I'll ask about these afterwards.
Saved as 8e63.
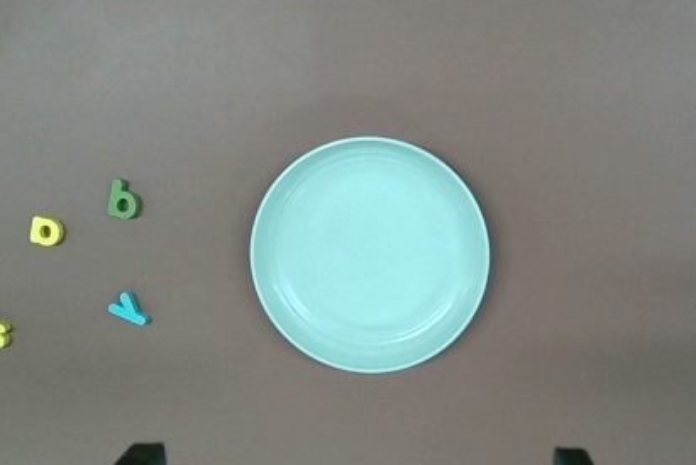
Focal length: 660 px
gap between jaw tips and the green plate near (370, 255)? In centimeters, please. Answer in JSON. {"estimate_cm": 40}
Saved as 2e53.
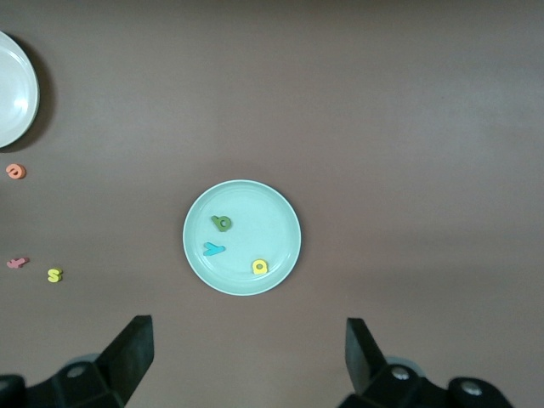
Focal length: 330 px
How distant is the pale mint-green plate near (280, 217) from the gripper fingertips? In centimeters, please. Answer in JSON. {"estimate_cm": 40}
